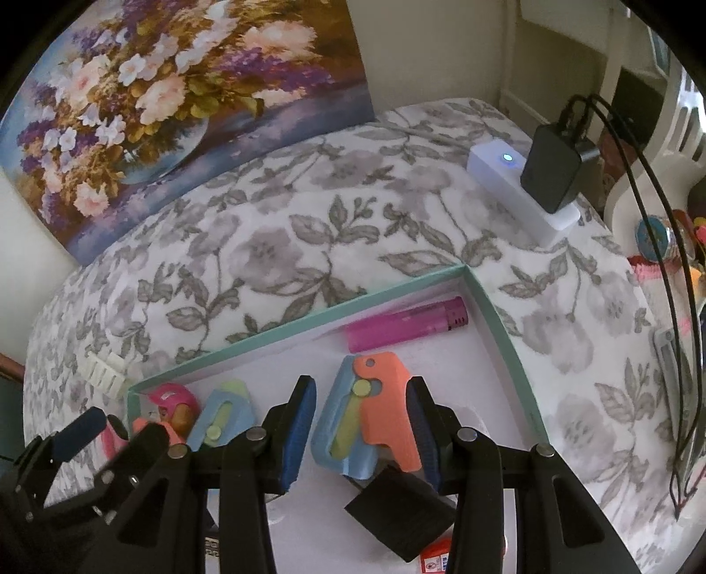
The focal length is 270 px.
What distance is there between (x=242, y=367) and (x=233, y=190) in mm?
218

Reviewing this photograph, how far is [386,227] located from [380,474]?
181 millimetres

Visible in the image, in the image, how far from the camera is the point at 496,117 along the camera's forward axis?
0.888 ft

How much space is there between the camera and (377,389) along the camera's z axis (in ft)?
0.477

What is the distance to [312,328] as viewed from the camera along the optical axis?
0.173 metres

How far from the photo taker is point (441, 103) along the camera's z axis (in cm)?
29.6

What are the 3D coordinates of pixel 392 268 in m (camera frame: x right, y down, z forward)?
(0.026, -0.032, 0.201)

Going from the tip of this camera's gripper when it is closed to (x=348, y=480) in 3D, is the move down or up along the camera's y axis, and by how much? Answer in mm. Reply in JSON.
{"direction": "down", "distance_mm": 68}

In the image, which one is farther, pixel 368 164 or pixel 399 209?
pixel 368 164

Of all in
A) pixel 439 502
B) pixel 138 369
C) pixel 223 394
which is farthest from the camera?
pixel 138 369

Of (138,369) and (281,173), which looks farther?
(281,173)

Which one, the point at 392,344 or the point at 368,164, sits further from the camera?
the point at 368,164

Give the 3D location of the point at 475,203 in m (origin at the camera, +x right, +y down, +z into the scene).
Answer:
(0.105, -0.096, 0.213)

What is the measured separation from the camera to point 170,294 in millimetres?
233

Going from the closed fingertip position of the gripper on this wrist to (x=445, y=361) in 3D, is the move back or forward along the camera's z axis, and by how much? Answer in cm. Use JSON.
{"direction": "forward", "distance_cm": 3.7}

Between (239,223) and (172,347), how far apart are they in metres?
0.140

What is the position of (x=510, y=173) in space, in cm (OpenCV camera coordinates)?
(13.4, -12.0, 18.8)

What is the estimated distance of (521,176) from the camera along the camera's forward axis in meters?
0.173

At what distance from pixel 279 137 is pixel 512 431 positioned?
0.383 metres

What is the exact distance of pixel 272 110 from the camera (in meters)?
0.250

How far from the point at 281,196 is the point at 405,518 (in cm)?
28.6

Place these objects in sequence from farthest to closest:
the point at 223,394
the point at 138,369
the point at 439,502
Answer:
the point at 138,369 → the point at 223,394 → the point at 439,502

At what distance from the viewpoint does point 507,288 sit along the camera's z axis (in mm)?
180

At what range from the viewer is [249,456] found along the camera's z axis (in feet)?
0.218

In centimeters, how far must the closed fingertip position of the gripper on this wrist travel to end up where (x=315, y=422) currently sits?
5.7

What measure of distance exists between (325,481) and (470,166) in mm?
289

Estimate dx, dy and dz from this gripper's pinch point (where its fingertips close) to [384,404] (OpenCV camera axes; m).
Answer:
(0.013, 0.013, 0.009)
